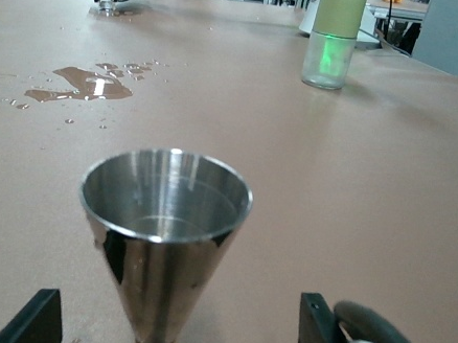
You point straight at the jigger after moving 0 cm to the left and 5 cm up.
